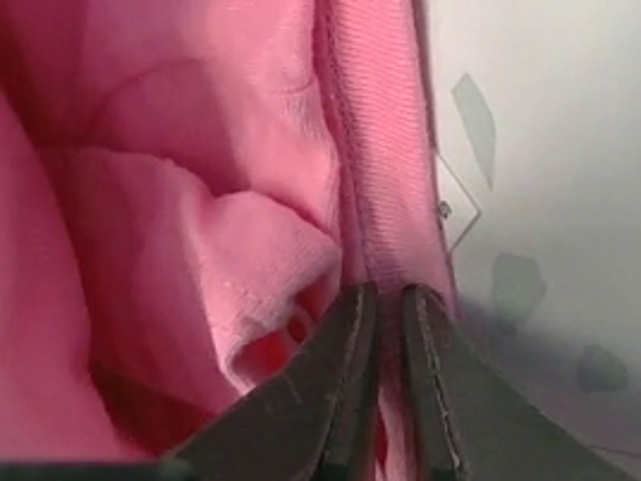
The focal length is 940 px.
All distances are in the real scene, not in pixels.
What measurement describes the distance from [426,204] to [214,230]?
0.123 ft

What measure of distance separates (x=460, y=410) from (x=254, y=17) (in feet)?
0.219

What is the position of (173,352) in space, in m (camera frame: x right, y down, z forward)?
(-0.027, 0.021, 0.181)

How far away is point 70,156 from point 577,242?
0.109 metres

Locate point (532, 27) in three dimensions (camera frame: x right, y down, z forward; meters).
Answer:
(0.025, -0.025, 0.107)

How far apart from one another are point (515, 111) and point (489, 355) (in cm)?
4.2

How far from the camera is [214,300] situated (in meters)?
0.154

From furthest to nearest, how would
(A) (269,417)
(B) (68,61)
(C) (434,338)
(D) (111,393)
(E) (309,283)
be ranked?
(D) (111,393) > (B) (68,61) > (E) (309,283) > (C) (434,338) > (A) (269,417)

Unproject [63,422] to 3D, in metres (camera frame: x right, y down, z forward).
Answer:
(-0.048, 0.034, 0.182)

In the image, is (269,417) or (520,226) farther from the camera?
(520,226)

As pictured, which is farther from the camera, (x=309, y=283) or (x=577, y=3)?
(x=309, y=283)

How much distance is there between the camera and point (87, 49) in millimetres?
172

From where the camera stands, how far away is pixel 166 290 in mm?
173

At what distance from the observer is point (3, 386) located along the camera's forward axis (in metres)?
0.173

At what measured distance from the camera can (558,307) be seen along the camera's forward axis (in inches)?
4.88

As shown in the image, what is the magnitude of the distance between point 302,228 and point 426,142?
0.025 metres

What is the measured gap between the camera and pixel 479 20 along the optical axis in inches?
4.49

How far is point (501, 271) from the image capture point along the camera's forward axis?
0.430ft

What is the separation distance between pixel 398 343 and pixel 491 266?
22 millimetres

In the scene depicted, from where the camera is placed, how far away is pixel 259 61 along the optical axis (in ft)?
0.444

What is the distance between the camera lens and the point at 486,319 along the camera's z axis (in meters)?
0.138

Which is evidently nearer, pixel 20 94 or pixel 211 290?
pixel 211 290

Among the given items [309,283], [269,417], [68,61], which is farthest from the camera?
[68,61]
